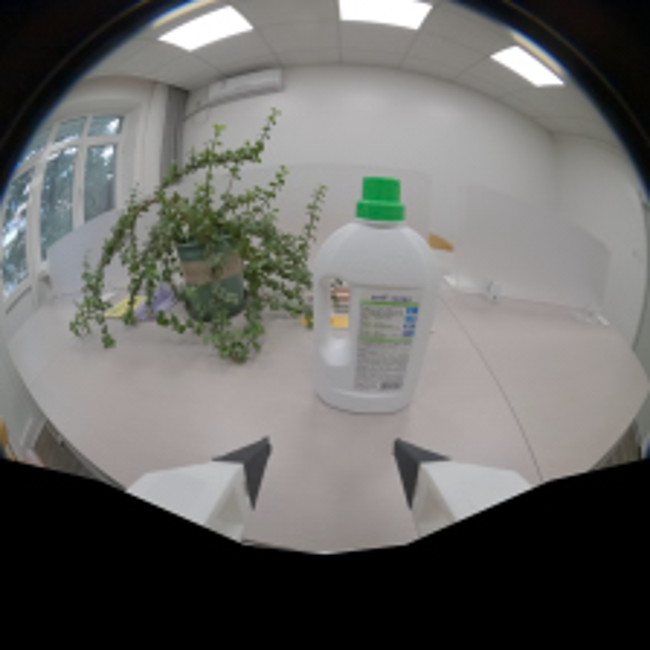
What's the distance to the spot at (335, 248) from the camera position? Use inches. Round it. Tell me briefly. The scene depth at the spot at (335, 248) is 8 inches.
I need to know: is the spot at (277, 195) nearer the camera than the spot at (480, 442) is? No.
distance from camera to the spot at (132, 338)? Use inches. Round it. Use a full sentence. Measured from the camera, the spot at (132, 338) is 17 inches away.
depth check: the spot at (393, 172) vs the spot at (126, 410), which is farther
Use a full sentence. Between the spot at (393, 172) and the spot at (126, 410), the object deeper in the scene is the spot at (393, 172).
